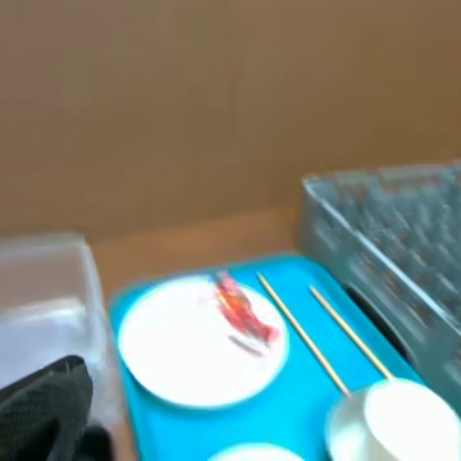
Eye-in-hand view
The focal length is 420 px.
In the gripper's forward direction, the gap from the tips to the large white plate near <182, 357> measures 28.6 cm.
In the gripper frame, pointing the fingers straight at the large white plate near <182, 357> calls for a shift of 12.1 cm to the left and 26.1 cm down.
